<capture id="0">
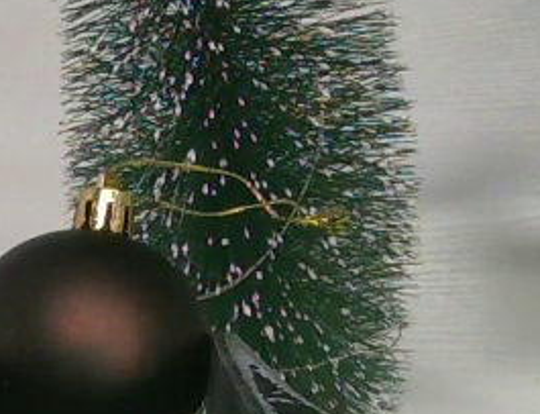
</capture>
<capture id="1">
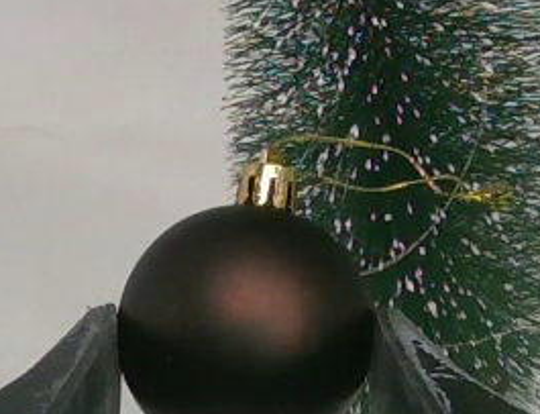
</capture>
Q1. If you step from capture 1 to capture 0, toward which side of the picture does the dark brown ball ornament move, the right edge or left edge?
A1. left edge

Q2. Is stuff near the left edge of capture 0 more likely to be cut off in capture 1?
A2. no

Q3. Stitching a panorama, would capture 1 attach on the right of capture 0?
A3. no

